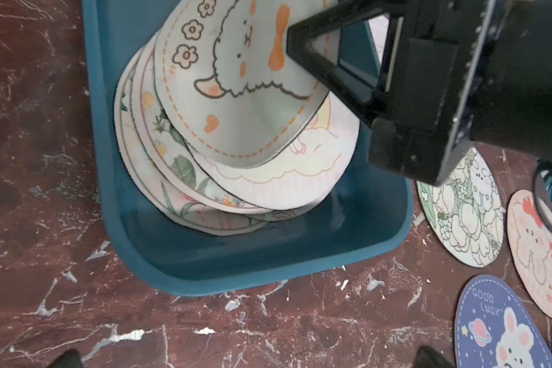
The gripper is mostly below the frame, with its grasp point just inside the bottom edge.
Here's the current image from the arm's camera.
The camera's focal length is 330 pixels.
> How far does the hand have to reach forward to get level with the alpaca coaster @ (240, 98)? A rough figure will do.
18 cm or so.
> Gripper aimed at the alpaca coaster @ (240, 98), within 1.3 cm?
no
